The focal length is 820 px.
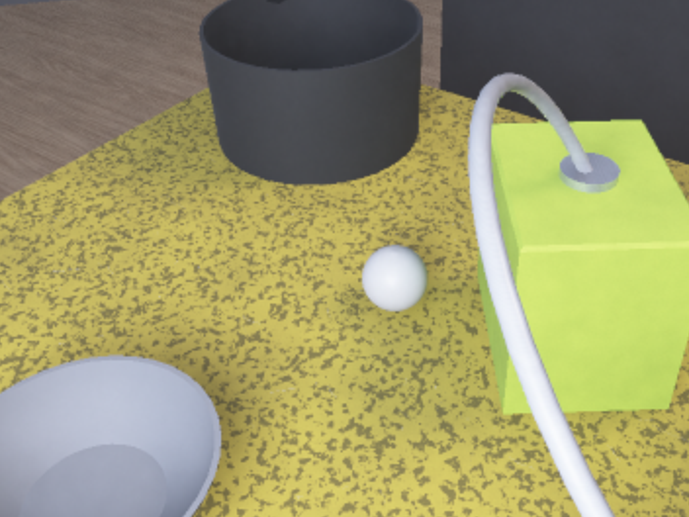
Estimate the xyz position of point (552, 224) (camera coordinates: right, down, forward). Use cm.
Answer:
(9.7, -1.6, 37.8)

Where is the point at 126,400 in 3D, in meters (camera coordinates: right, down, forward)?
(-0.112, 0.073, 0.435)

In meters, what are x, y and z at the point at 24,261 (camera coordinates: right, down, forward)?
(-0.212, 0.001, 0.558)

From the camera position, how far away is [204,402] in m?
0.41

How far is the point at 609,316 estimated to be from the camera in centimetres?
39.1

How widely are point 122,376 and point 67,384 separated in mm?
27

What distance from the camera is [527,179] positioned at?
407 mm

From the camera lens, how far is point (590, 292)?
38.1cm

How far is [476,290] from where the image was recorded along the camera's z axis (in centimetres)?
51.4

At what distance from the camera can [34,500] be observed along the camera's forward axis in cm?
40.9

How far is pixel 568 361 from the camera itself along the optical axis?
410mm

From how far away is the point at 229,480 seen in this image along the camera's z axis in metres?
0.42

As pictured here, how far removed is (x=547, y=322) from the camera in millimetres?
393

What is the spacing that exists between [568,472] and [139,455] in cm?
28.0
